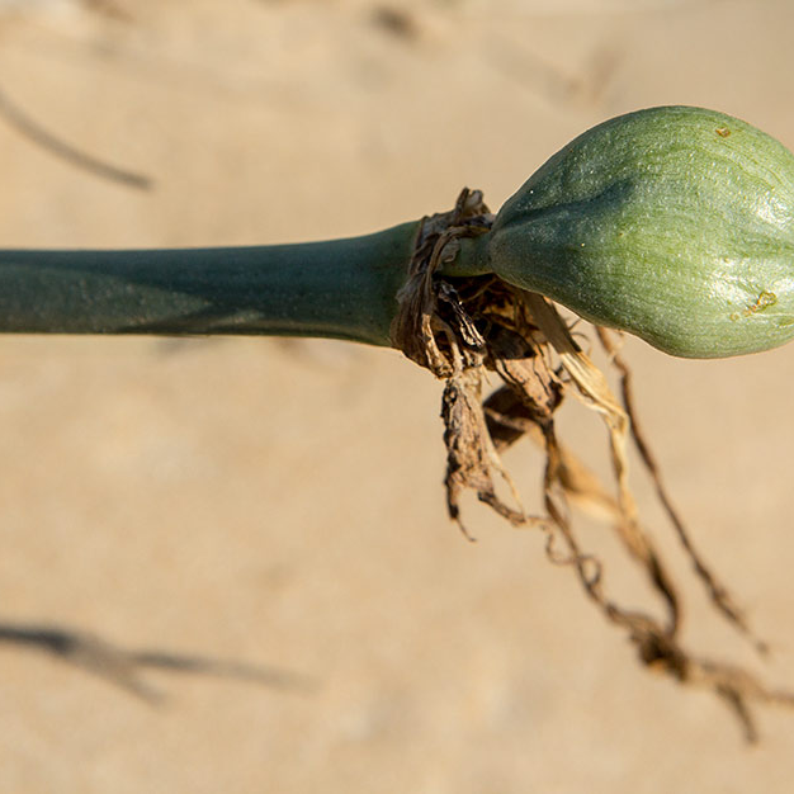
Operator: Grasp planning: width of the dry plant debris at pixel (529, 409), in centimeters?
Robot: roughly 2.2 cm
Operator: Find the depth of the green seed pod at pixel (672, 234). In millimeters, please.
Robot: roughly 156 mm
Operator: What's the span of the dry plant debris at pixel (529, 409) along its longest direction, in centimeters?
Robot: roughly 6.4 cm
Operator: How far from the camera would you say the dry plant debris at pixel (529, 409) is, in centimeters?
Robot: roughly 18.6 cm
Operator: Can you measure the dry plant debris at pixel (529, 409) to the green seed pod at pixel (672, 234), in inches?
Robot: roughly 1.4 in
